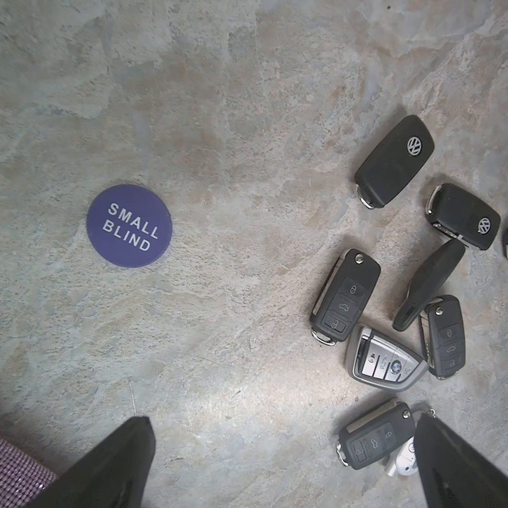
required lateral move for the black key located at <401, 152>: right
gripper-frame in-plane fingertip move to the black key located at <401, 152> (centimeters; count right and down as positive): [8.2, -6.4]
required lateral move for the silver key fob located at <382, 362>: right
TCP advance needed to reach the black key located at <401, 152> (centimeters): 15.0
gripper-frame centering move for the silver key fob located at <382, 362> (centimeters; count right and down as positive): [7.5, 7.5]
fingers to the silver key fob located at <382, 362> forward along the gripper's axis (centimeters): 10.3
